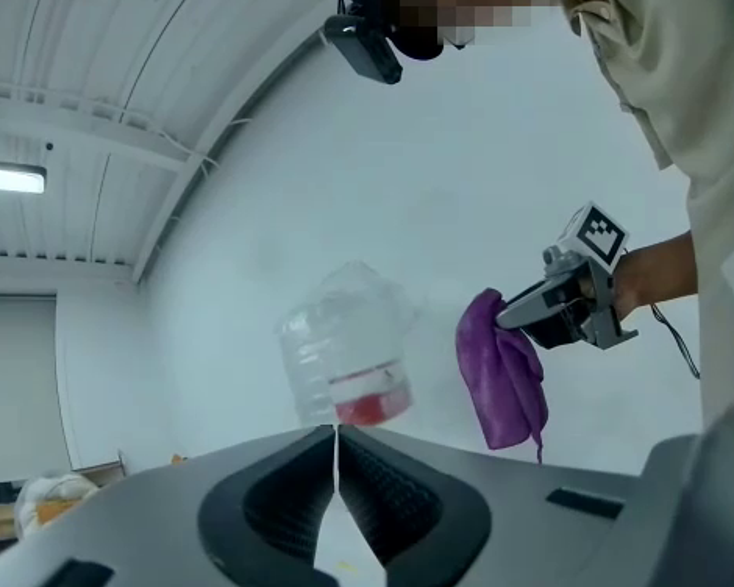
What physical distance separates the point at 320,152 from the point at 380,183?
0.334 m

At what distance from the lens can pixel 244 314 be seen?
105.9cm

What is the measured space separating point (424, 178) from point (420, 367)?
22.08 inches

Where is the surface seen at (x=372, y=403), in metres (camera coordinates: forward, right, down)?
(0.412, 0.014, 0.204)

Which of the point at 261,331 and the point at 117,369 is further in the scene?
the point at 117,369

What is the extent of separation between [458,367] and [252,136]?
4.945 feet

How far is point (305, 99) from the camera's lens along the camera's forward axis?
3.069 feet

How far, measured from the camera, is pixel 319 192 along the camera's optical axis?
2.848 ft

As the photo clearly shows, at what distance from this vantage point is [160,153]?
100.7 centimetres

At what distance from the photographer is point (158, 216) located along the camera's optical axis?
1.409 m

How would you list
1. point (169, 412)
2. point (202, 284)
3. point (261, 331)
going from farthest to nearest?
point (169, 412), point (202, 284), point (261, 331)

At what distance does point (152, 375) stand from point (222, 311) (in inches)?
65.06

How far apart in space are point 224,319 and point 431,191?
3.859 feet

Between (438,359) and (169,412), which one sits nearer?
(438,359)

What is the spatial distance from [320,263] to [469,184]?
54.6 cm

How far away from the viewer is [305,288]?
879 mm

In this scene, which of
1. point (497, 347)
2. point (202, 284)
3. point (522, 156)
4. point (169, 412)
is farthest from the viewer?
point (169, 412)

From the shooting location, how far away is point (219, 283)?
3.898ft

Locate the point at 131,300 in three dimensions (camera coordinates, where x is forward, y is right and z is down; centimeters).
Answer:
(181.8, -251.4, 4.2)

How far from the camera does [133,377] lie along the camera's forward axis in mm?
1573

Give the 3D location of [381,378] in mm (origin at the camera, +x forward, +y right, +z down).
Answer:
(433, 30, 161)

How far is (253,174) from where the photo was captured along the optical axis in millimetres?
1085

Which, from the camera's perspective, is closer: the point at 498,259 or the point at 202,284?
the point at 498,259
